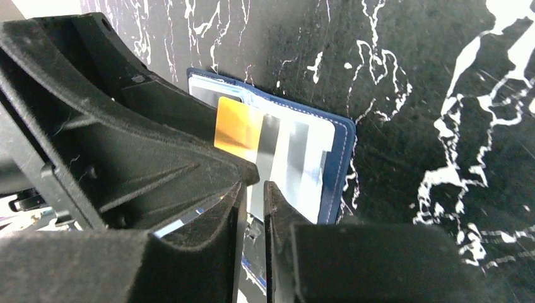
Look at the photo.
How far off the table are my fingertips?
4.3 cm
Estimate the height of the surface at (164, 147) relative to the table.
7.9 cm
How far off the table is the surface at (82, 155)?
11.0 cm
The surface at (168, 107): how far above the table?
5.2 cm
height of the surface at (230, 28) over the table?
0.0 cm
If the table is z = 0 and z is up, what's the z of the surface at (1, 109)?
13.0 cm
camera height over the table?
12.4 cm
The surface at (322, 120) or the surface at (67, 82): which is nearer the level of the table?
The surface at (322, 120)
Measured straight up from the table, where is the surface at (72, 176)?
11.7 cm
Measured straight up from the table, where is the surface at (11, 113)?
12.8 cm
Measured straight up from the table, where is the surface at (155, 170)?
8.4 cm
